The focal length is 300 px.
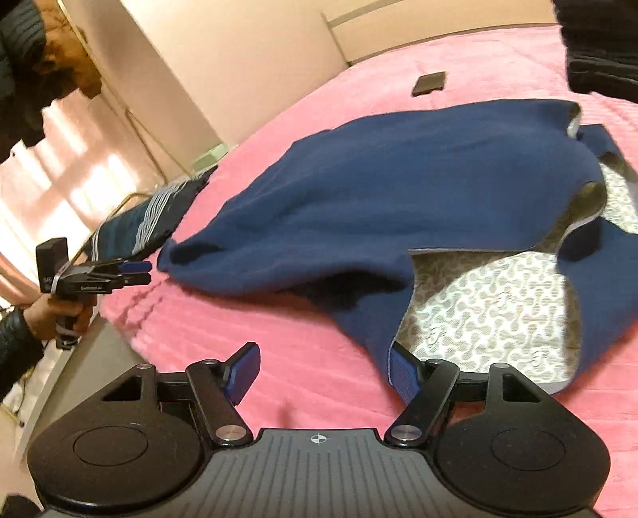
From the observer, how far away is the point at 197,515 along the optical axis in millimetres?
34

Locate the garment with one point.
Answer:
(399, 191)

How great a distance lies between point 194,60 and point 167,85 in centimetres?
15.3

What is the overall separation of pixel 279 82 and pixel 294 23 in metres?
0.501

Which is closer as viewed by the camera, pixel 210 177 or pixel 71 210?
pixel 210 177

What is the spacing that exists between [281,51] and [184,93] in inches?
25.23

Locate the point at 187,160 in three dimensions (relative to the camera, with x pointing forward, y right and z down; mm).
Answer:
(1256, -652, -558)

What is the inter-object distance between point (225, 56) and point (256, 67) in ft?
0.569

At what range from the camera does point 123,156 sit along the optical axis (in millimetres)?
1311

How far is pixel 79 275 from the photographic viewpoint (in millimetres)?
311

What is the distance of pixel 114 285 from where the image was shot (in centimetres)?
34.8

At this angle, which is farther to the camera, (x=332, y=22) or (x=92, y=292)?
(x=332, y=22)

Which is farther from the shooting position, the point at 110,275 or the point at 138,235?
the point at 138,235

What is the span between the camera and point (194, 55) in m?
0.886

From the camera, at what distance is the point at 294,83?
129.9 centimetres

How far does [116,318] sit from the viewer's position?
1.522ft

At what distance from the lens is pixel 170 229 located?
0.661 metres

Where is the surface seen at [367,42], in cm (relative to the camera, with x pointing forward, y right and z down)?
(141.6, 28.4, -145.8)
